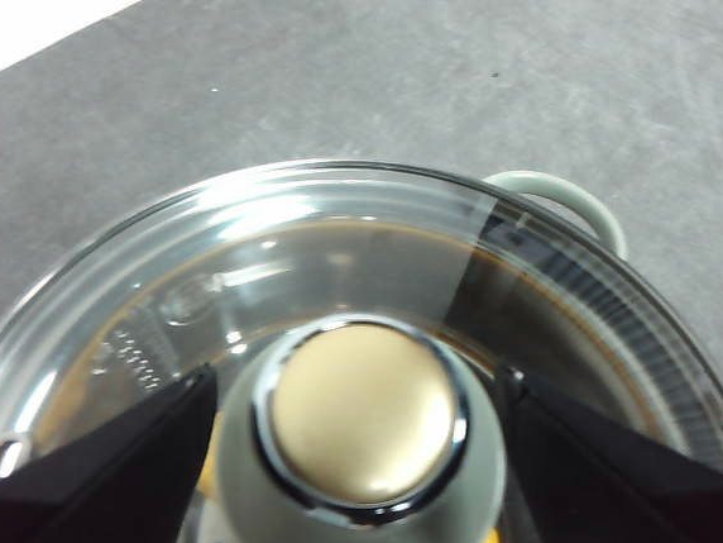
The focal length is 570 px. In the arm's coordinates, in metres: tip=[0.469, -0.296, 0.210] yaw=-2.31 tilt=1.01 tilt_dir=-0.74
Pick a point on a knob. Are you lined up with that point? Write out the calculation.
Knob: pixel (362, 432)
Spot straight below the gripper: (355, 380)
Gap right in the picture ≈ 0.001 m
Gap up in the picture ≈ -0.014 m
Picture right, in the arm's axes = (cos(yaw), sin(yaw)) = (cos(-2.31), sin(-2.31)) = (-0.674, -0.739)
Picture up, in the arm's axes = (-sin(yaw), cos(yaw)) = (0.739, -0.674)
Move = gap right × picture right + gap up × picture up = 0.001 × (-0.674, -0.739) + (-0.014) × (0.739, -0.674) = (-0.011, 0.009) m
Goal = tip + move = (0.469, -0.296) + (-0.011, 0.009) = (0.458, -0.287) m
Length of the move = √((-0.011)² + 0.009²) = 0.014 m
Lined up (within 0.02 m)? 0.014 < 0.02, so yes
